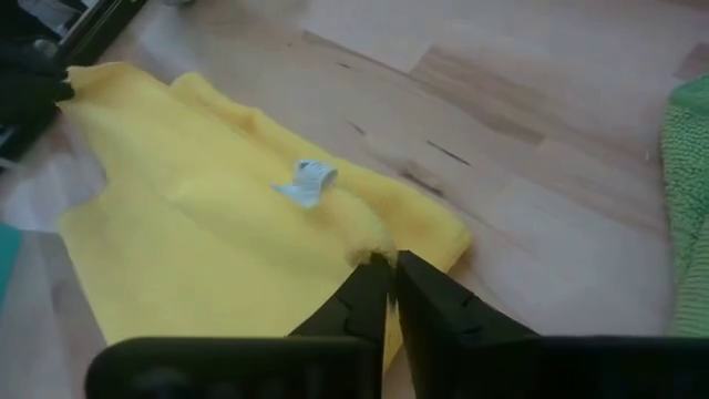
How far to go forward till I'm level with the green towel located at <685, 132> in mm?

roughly 41mm

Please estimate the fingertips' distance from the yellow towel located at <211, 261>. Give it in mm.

roughly 155mm

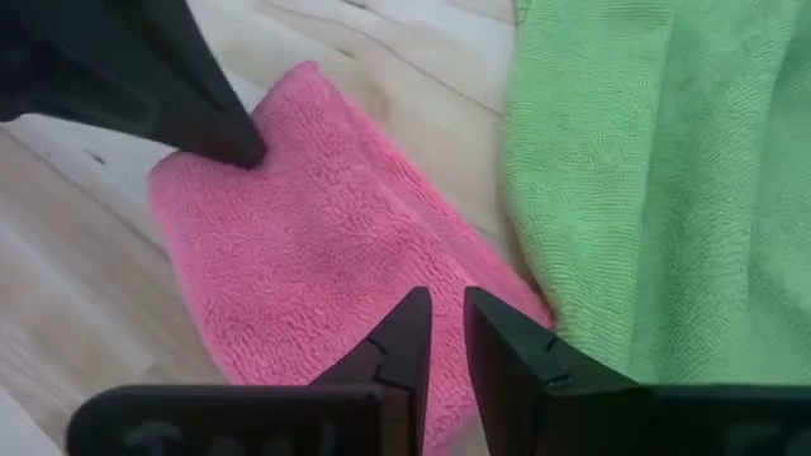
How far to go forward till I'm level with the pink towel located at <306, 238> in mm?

roughly 48mm

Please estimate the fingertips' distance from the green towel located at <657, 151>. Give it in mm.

roughly 135mm

